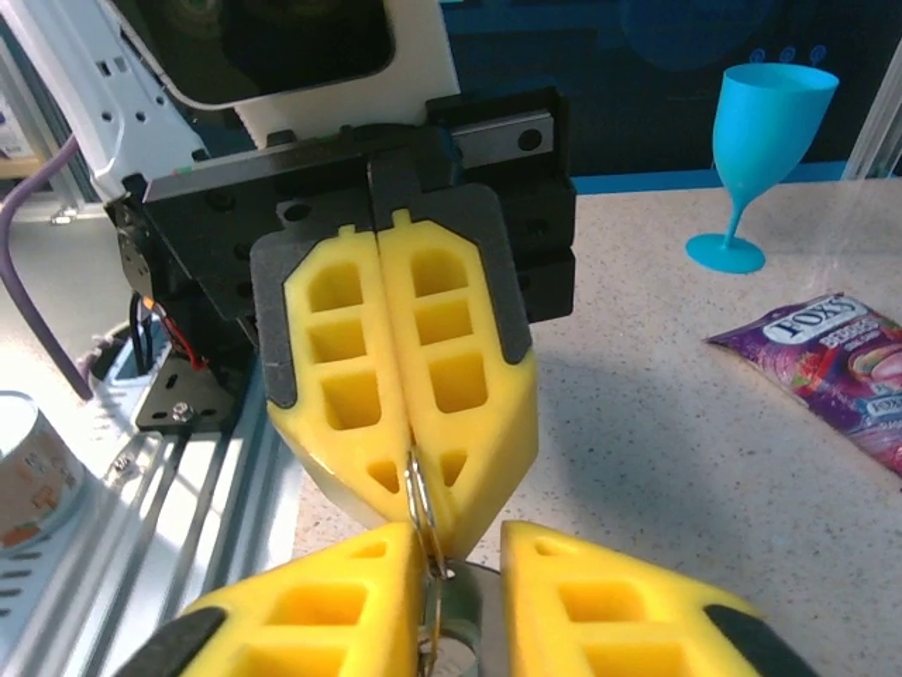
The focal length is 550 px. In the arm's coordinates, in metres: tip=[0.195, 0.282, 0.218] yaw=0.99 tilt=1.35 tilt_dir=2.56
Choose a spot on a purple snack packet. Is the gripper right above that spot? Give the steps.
Purple snack packet: at (828, 349)
Going straight down, the gripper lands at: (461, 549)
Offset right in the picture ≈ 0.266 m
Offset up in the picture ≈ 0.252 m
Picture right, in the arm's axes = (cos(yaw), sin(yaw)) = (cos(0.99), sin(0.99)) = (0.549, 0.836)
Picture up, in the arm's axes = (-sin(yaw), cos(yaw)) = (-0.836, 0.549)
Move = offset right × picture right + offset up × picture up = 0.266 × (0.549, 0.836) + 0.252 × (-0.836, 0.549) = (-0.065, 0.361) m
Goal = tip + move = (0.195, 0.282) + (-0.065, 0.361) = (0.130, 0.643) m
Length of the move = √((-0.065)² + 0.361²) = 0.367 m
Lined up (within 0.02 m)? 0.367 ≥ 0.02, so no
